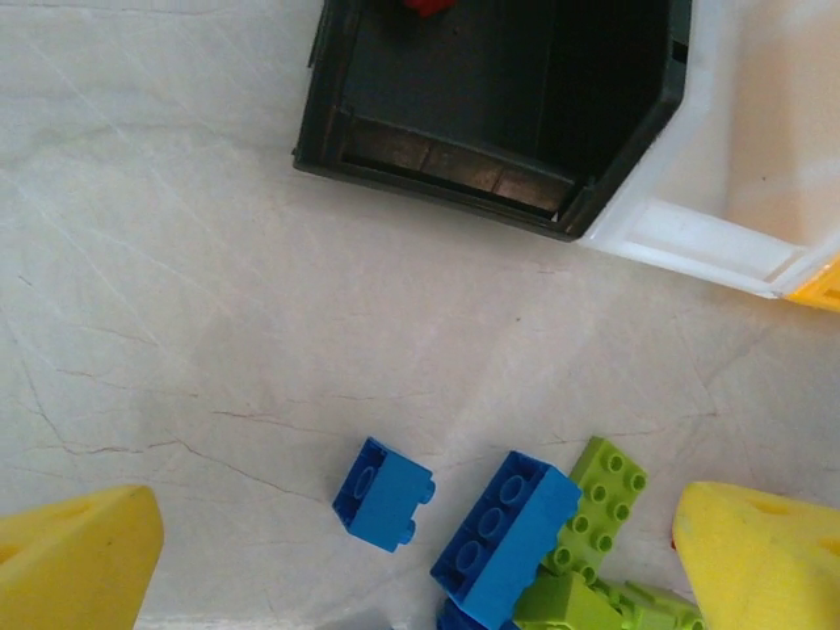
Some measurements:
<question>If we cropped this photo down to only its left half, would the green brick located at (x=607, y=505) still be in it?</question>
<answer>no</answer>
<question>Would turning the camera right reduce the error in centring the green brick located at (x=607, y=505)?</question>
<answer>yes</answer>
